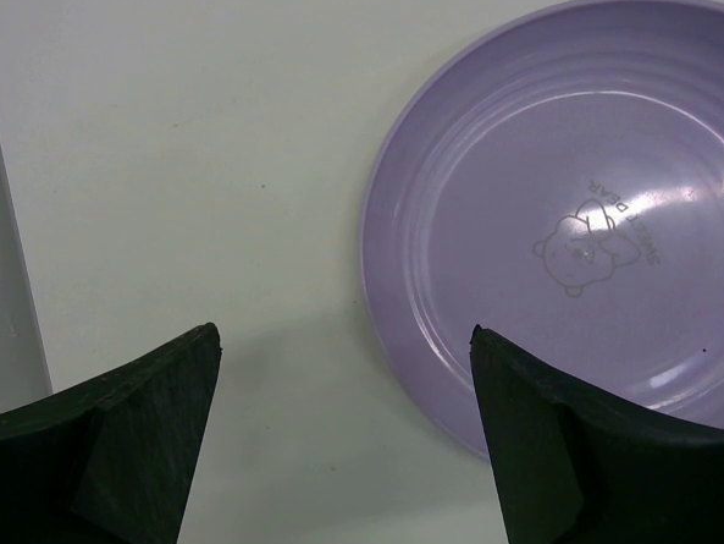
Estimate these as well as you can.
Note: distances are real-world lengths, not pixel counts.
Straight-line distance, the point at (54, 75) to the point at (359, 483): 30.3 centimetres.
The extra depth of the point at (307, 258) over the point at (608, 166) is 4.1 centimetres.
The point at (16, 235) and the point at (608, 166) sit about 34.7 centimetres from each other.
For the point at (132, 514) versus the point at (54, 75), the deeper object is the point at (54, 75).
